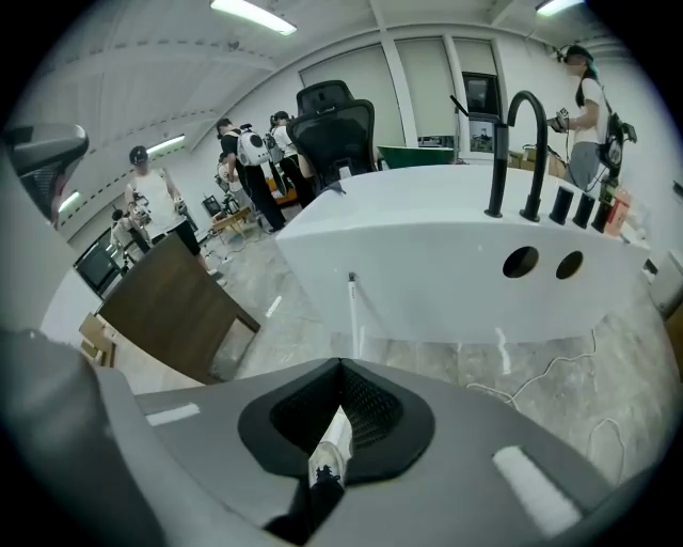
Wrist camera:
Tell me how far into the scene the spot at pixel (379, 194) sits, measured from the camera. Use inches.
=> That's 31.3 inches.
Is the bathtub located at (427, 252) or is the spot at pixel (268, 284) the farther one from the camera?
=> The more distant is the spot at pixel (268, 284).
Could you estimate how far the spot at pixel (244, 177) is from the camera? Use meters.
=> About 1.631 meters.
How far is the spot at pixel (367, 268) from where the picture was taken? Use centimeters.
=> Around 44.0 centimeters.
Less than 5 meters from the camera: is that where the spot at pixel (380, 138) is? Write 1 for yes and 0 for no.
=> 1
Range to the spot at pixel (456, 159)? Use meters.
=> Roughly 1.290 meters.
